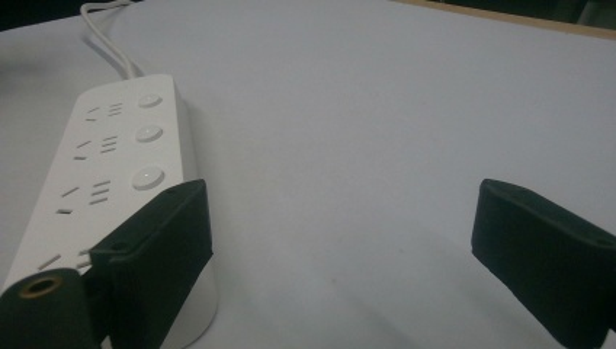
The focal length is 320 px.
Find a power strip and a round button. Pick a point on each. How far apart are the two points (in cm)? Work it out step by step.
Power strip: at (125, 156), depth ≈ 17.2 cm
Round button: at (148, 178), depth ≈ 15.5 cm
Difference in the image plane ≈ 2.4 cm
Depth difference = 17.2 − 15.5 = 1.7 cm
Distance = √(difference in the image plane² + depth difference²) = √(2.4² + 1.7²) = 2.9 cm
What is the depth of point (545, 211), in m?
0.07
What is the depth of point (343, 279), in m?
0.14
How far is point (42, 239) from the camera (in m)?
0.13
